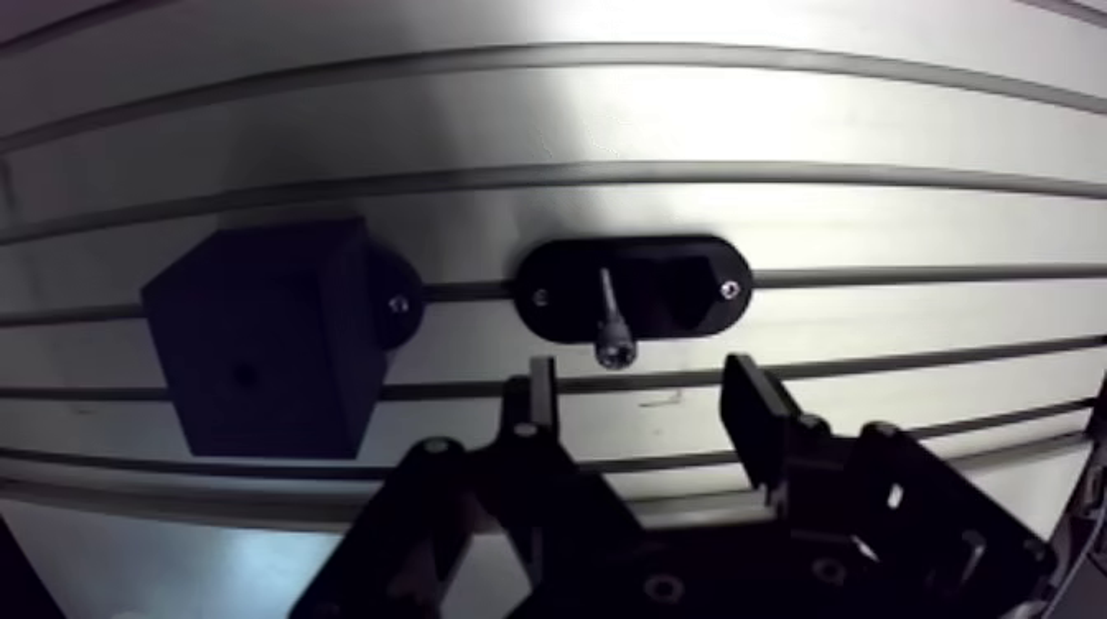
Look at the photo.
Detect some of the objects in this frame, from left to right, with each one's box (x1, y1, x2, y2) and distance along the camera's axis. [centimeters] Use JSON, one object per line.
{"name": "dark blue box", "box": [142, 221, 387, 458], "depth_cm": 20.8}
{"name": "black toggle switch", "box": [512, 235, 753, 370], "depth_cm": 26.3}

